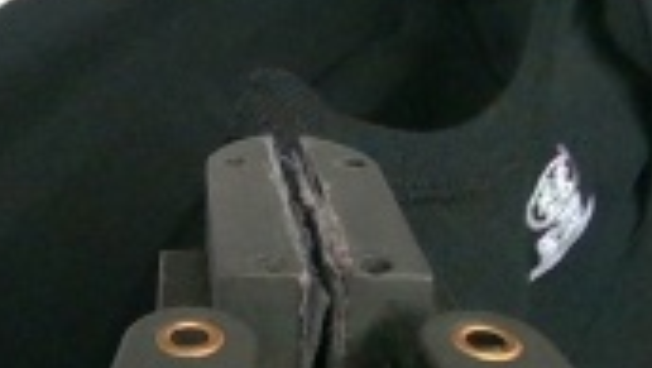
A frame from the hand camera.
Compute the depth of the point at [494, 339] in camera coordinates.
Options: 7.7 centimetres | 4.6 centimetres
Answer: 7.7 centimetres
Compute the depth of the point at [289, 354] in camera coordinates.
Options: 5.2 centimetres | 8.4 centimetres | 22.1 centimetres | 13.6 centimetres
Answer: 8.4 centimetres
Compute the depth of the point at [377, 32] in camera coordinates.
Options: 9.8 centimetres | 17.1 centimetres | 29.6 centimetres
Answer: 29.6 centimetres
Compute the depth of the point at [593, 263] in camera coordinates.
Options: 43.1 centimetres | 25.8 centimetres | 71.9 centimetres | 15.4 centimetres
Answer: 25.8 centimetres
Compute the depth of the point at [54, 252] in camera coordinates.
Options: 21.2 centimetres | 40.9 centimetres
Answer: 21.2 centimetres
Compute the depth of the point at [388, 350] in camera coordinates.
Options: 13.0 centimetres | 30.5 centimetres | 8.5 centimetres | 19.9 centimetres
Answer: 8.5 centimetres
